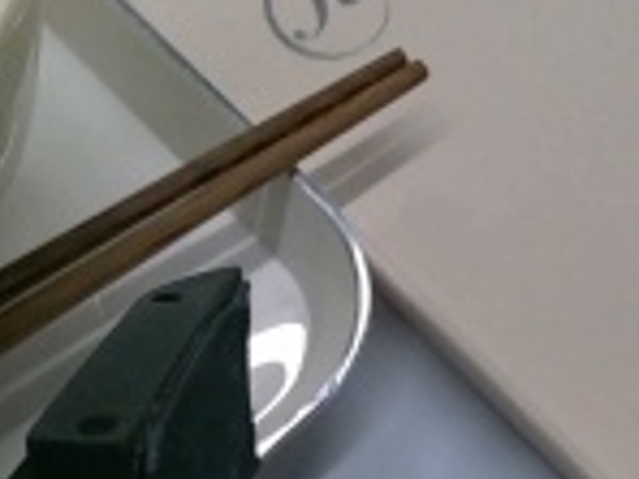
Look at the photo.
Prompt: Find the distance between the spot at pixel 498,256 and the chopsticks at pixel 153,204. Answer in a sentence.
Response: The direct distance between the spot at pixel 498,256 and the chopsticks at pixel 153,204 works out to 7.0 cm.

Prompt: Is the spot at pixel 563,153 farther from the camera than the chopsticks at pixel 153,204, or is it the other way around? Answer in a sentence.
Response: Seen from the camera, of the spot at pixel 563,153 and the chopsticks at pixel 153,204 the further one is the spot at pixel 563,153.

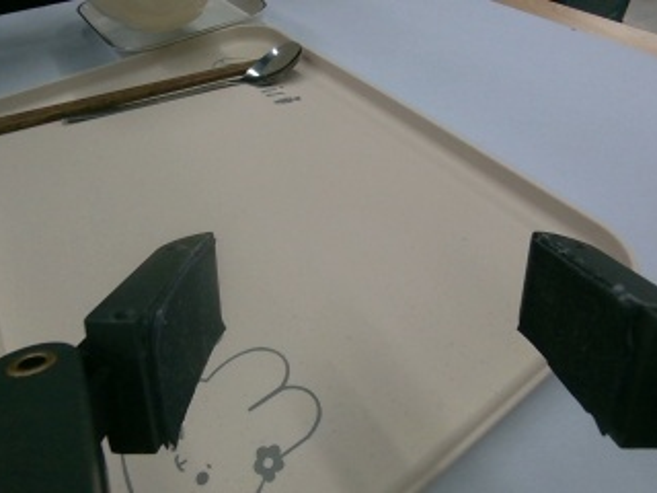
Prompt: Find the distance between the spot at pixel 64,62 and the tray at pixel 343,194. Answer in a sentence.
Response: The direct distance between the spot at pixel 64,62 and the tray at pixel 343,194 works out to 31.7 cm.

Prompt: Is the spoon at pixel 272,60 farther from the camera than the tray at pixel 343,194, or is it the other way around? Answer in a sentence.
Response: Seen from the camera, of the spoon at pixel 272,60 and the tray at pixel 343,194 the further one is the spoon.

